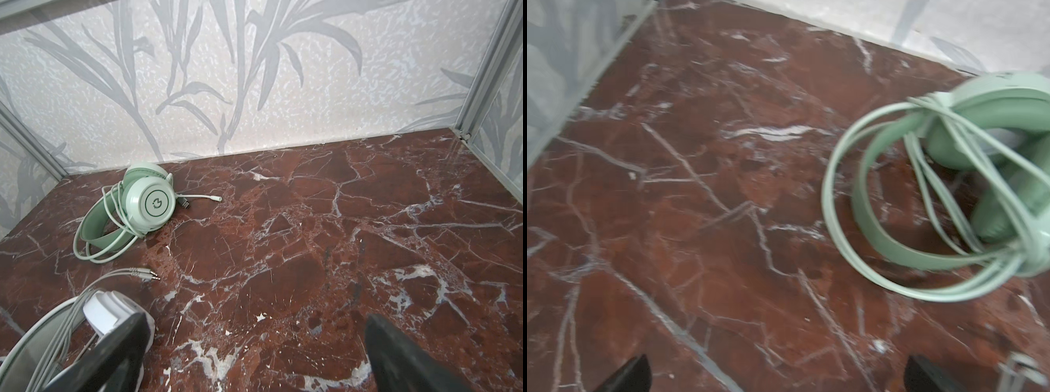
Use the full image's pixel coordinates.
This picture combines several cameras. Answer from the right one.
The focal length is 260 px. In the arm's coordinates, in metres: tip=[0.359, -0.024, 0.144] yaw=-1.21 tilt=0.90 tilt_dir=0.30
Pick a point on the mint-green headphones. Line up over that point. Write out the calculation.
Mint-green headphones: pixel (1047, 195)
Spot straight below the gripper: (761, 364)
Offset right in the picture: about 0.202 m
Offset up in the picture: about 0.104 m
Picture right, in the arm's axes = (cos(yaw), sin(yaw)) = (cos(-1.21), sin(-1.21)) = (0.353, -0.936)
Picture up, in the arm's axes = (-sin(yaw), cos(yaw)) = (0.936, 0.353)
Move = offset right * picture right + offset up * picture up = 0.202 * (0.353, -0.936) + 0.104 * (0.936, 0.353) = (0.169, -0.152) m
Goal = tip + move = (0.359, -0.024) + (0.169, -0.152) = (0.528, -0.176) m
Length of the move = sqrt(0.169^2 + (-0.152)^2) = 0.227 m
Lined up to begin with (within 0.02 m)? 0.227 >= 0.02, so no
